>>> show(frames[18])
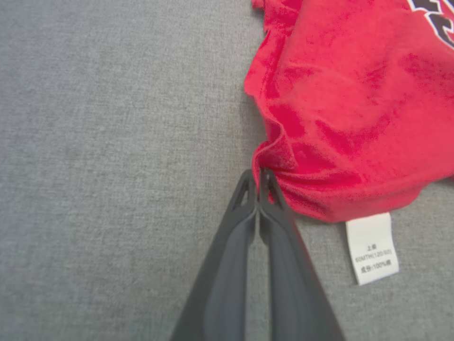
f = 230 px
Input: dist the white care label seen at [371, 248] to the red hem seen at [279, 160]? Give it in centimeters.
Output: 6.7
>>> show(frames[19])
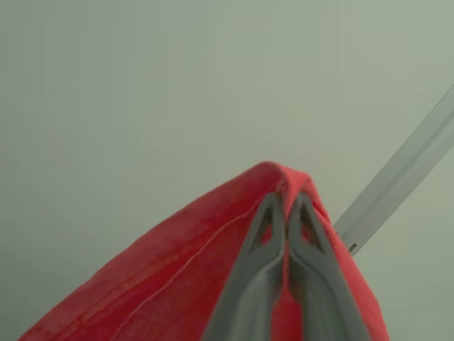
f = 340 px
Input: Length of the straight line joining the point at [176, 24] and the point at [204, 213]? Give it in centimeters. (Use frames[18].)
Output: 14.7
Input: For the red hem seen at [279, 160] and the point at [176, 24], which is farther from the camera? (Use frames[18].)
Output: point at [176, 24]
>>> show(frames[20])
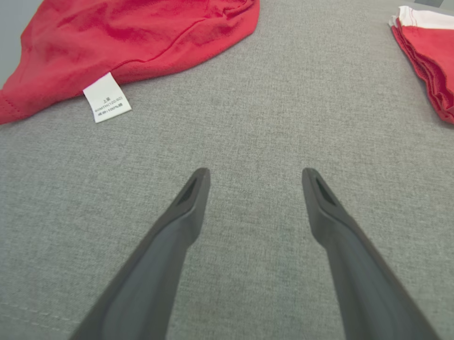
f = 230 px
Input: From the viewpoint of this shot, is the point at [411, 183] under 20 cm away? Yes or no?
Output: Yes
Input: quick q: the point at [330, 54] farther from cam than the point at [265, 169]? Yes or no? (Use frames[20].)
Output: Yes
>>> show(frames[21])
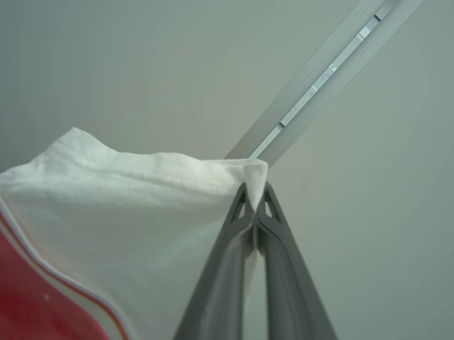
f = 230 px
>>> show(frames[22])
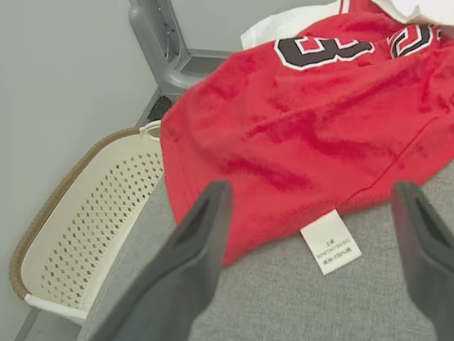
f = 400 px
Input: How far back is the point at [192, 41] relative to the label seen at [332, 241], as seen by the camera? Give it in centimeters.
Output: 73.3
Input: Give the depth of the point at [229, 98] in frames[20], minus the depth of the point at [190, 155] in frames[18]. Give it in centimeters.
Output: 5.0
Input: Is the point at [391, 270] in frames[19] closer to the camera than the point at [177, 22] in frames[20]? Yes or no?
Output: No
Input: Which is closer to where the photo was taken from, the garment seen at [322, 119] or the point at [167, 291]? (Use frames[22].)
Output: point at [167, 291]
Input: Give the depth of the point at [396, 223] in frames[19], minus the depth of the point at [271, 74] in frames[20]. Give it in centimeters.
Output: 35.4
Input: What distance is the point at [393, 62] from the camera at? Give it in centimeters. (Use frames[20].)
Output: 19.7
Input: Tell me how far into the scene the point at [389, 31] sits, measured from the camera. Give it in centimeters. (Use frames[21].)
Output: 41.6
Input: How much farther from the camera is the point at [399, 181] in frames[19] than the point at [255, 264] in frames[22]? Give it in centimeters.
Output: 28.0
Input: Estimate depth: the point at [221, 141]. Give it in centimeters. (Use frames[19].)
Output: 47.4
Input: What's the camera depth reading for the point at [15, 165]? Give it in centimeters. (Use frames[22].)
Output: 56.0
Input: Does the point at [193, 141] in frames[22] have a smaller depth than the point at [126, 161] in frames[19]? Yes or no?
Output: Yes
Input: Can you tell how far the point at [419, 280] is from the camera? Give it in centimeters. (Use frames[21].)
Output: 46.6
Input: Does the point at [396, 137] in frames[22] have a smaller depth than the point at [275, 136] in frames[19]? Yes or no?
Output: Yes
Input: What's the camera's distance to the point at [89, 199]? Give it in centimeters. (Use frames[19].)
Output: 48.5
